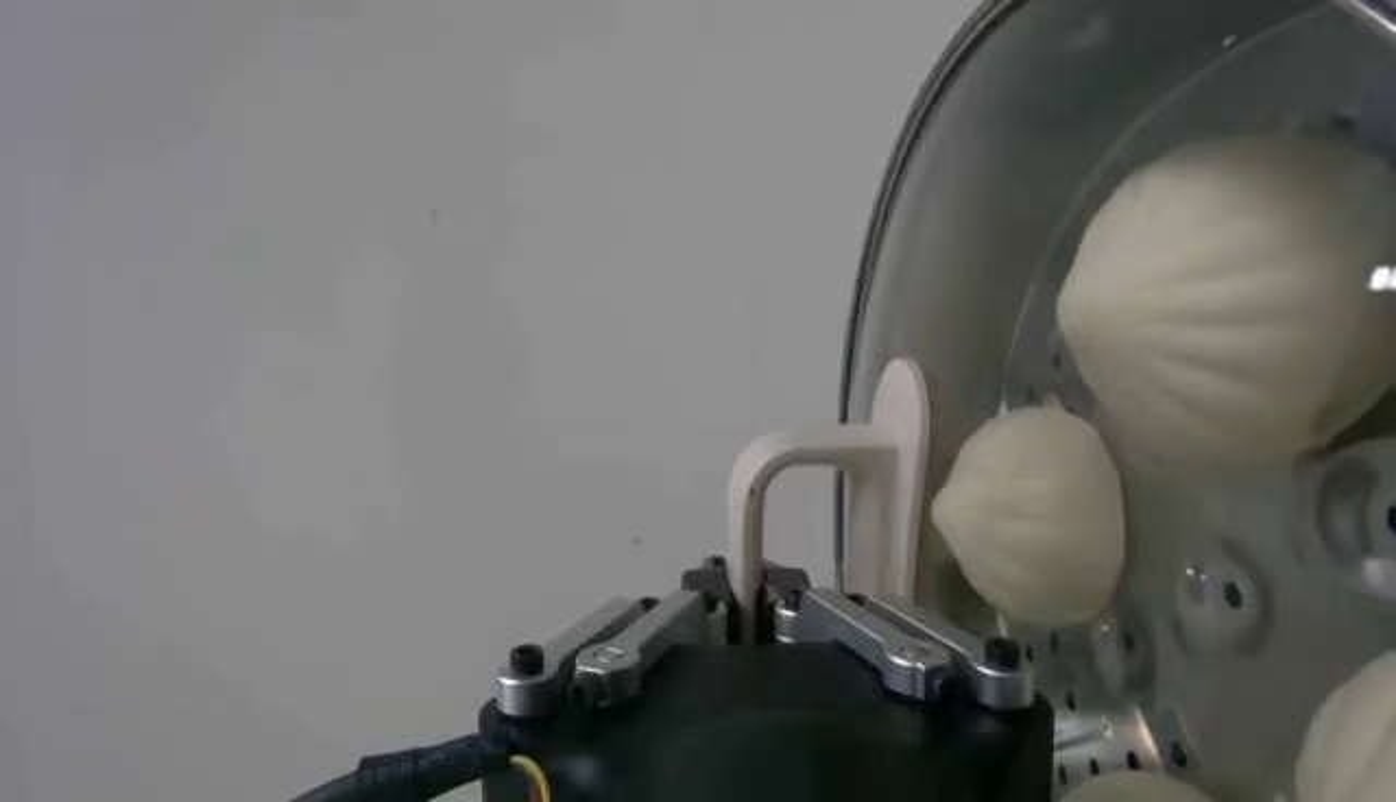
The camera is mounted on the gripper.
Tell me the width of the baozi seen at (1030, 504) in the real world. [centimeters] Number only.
5.8
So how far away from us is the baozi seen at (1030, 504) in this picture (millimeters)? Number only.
234
